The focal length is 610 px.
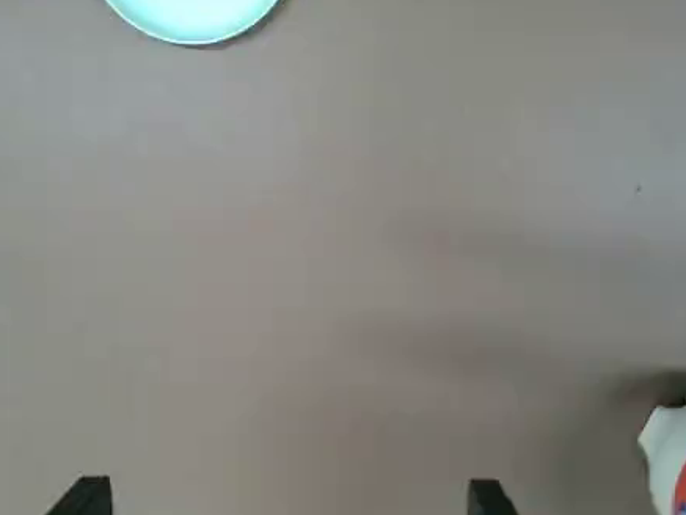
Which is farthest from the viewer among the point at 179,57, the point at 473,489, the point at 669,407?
the point at 669,407

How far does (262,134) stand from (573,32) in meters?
0.289

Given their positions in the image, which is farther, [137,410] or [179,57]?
[137,410]

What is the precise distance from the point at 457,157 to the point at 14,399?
0.497 m

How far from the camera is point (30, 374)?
1.950ft

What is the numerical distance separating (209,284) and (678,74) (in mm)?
466

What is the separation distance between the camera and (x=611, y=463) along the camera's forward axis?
0.609 meters

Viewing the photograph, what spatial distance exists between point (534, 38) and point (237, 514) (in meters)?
0.541

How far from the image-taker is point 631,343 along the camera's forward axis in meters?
0.590

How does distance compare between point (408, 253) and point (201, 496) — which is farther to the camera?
point (201, 496)

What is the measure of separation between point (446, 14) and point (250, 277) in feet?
0.965

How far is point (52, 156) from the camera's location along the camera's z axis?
563 millimetres

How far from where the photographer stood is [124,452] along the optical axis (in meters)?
0.607

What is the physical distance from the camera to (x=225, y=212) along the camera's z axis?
1.874ft

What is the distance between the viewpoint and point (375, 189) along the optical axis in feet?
1.864

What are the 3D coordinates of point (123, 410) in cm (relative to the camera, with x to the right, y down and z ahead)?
(-22.2, 15.5, 60.0)

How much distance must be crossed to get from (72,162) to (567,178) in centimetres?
45.7

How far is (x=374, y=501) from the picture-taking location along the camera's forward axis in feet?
2.016

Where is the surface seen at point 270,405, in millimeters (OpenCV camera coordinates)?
(-72, 148, 599)

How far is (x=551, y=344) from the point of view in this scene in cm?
59.0

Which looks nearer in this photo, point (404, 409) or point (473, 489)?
point (473, 489)

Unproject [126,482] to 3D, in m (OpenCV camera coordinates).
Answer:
(-0.225, 0.234, 0.612)

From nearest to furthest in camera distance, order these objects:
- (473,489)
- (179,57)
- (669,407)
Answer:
(473,489) < (179,57) < (669,407)
